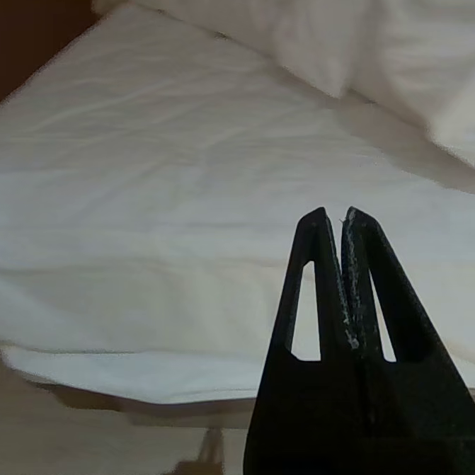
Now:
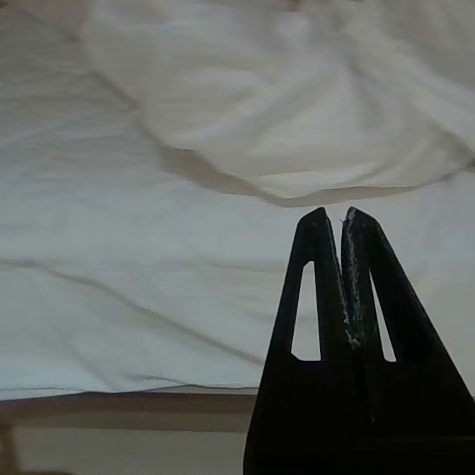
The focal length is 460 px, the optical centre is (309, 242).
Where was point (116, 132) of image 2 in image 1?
[324, 131]
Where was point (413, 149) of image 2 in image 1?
out of view
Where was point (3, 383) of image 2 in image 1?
[210, 384]
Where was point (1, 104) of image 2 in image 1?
[188, 101]
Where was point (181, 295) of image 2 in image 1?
[432, 296]
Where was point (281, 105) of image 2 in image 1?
out of view
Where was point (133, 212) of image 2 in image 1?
[386, 212]
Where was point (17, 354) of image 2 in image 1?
[227, 354]
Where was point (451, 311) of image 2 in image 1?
out of view
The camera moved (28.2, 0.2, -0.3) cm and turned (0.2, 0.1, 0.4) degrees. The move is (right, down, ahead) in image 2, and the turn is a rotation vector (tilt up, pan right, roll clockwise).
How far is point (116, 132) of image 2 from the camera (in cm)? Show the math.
In image 1: (324, 131)
Lens distortion: small
Corrected for the turn = (324, 131) rotated by (-0.2, -0.1, -0.4) degrees = (322, 133)
Disparity in x = 322 - 116 = 206 px
Pixels from centre = 322 - 309 = 13 px
Depth = (focal length * move right - pixels from centre * move ahead) / disparity = (460 * 28.2 - 13 * (-0.3)) / 206 = (12972 - (-3.9)) / 206 = 12975.9 / 206 = 63.0 cm
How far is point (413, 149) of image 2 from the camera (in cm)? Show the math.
In image 1: out of view, so can't triangulate
Depth ~ 48.4 cm
